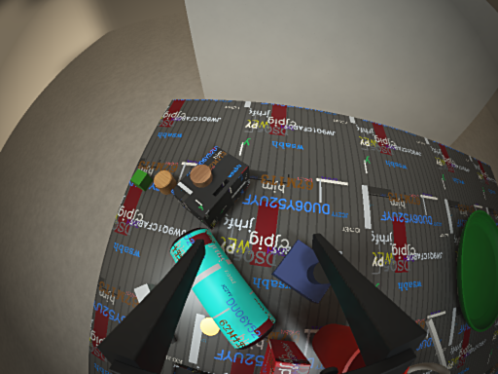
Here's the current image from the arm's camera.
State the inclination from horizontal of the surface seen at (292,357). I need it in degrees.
90 degrees
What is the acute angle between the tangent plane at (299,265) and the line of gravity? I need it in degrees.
90 degrees
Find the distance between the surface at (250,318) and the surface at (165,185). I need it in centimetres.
20 cm
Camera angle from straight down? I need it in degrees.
27 degrees
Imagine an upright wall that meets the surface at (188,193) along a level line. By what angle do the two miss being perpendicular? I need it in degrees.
0 degrees
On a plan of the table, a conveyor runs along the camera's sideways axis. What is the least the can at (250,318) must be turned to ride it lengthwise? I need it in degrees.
54 degrees
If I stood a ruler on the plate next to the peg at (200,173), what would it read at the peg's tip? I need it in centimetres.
1 cm
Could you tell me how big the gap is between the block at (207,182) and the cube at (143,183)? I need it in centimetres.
7 cm
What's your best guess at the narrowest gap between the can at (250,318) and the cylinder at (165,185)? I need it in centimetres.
8 cm
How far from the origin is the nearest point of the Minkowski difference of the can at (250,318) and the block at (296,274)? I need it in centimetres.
3 cm
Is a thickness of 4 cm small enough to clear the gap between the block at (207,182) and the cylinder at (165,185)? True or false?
false
